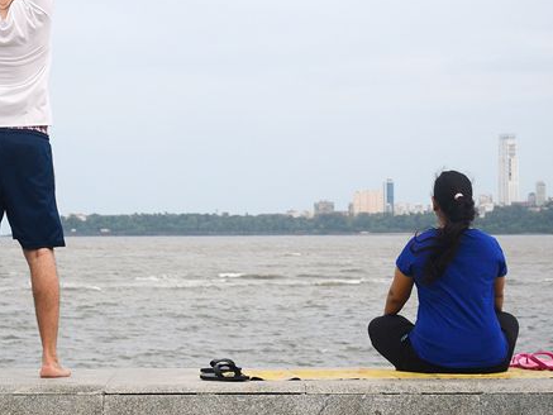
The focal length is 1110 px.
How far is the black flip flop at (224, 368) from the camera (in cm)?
509.0
